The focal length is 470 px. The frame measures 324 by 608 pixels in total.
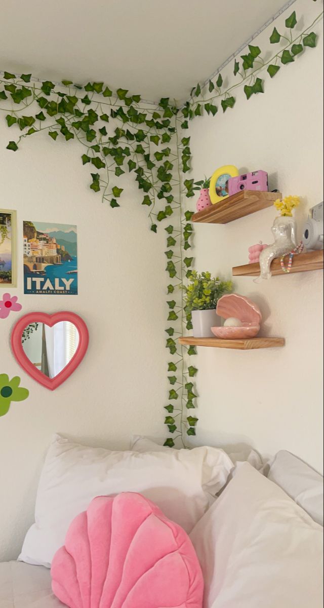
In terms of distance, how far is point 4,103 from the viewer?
1.70 m

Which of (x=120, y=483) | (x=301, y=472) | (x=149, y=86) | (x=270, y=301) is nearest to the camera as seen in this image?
(x=301, y=472)

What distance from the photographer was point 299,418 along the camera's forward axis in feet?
3.16

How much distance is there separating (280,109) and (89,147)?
912 millimetres

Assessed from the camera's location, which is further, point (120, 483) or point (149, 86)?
point (149, 86)

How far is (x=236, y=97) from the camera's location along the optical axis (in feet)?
4.32

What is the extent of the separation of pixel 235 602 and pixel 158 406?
867mm

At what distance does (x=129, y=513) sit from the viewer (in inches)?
50.4

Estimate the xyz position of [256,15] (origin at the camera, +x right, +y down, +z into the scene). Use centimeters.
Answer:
(26, -79, 129)

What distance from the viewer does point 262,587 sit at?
41.3 inches

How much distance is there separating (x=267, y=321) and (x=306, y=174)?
0.40 metres

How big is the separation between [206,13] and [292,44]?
455 mm

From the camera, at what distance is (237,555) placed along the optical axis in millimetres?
1155

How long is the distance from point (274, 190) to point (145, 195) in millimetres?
771

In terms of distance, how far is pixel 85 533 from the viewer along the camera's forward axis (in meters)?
1.34

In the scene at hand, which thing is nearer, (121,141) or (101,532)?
(101,532)

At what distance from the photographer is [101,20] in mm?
1433

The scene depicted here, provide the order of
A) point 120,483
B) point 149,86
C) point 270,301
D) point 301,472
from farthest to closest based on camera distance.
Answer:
point 149,86
point 120,483
point 270,301
point 301,472

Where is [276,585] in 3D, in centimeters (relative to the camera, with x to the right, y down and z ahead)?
(25, 62, 103)

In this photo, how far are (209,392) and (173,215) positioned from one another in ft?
2.47

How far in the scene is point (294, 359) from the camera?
1.01m

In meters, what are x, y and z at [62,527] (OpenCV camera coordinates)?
(-0.31, 0.71, 1.48)

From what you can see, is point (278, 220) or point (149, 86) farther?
point (149, 86)
